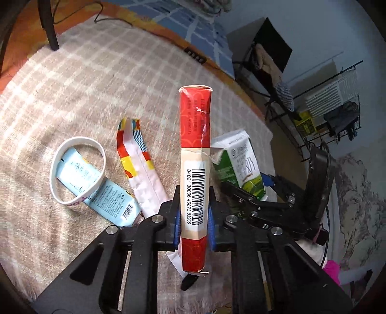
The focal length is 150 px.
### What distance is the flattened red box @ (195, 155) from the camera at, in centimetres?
around 7.7 cm

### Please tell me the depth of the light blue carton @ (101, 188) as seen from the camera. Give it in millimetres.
around 116 mm

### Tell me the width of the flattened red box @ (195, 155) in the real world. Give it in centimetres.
around 1.6 cm

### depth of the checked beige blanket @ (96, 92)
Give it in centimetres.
around 14.0 cm

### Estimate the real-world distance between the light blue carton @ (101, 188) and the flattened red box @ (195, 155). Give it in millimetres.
around 100 mm

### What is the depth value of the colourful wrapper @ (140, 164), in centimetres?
around 15.2 cm

